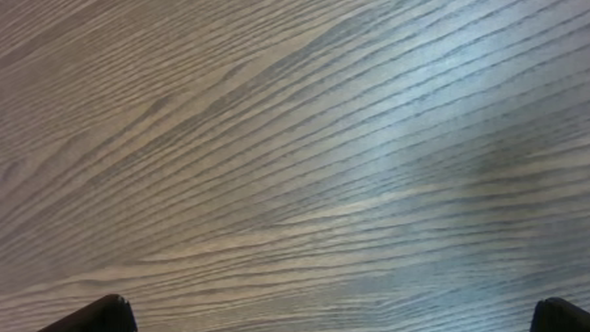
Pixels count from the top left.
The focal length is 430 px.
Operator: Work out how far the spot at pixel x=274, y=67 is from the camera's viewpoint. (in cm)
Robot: 30.6 cm.
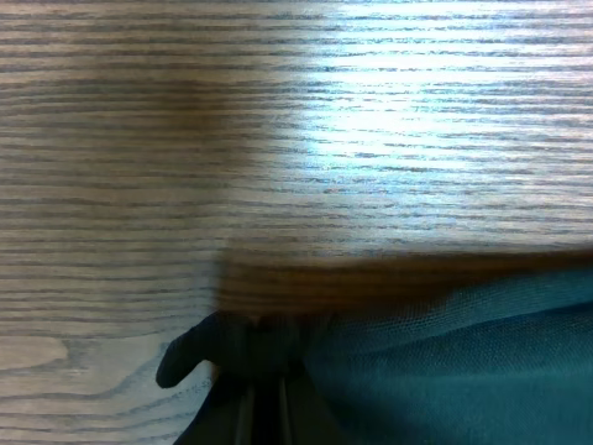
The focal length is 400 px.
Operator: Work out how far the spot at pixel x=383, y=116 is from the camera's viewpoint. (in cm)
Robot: 12.5 cm.
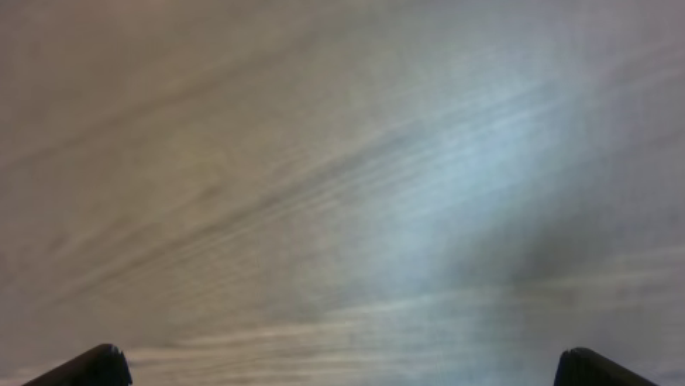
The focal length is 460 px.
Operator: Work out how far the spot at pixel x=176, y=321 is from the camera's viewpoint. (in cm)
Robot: 39.5 cm.
